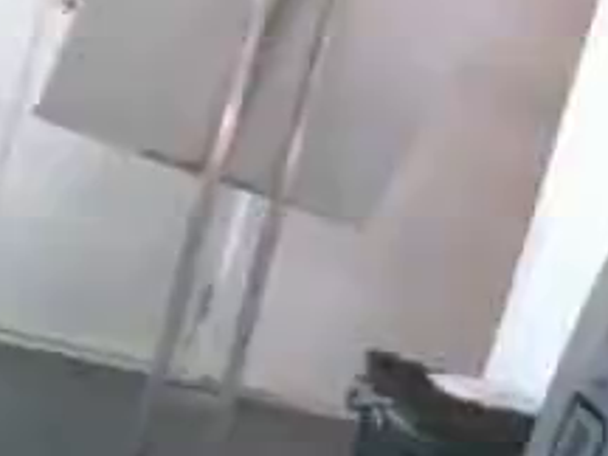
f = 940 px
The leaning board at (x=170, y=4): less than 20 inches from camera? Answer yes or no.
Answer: no
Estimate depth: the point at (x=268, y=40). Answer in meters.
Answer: 1.427 meters
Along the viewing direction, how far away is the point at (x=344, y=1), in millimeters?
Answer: 1457 millimeters
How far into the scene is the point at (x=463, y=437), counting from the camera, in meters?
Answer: 1.358 meters
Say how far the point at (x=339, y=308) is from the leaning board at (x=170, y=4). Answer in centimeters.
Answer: 209.9 centimeters
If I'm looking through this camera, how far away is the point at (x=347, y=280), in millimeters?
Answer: 3357 millimeters
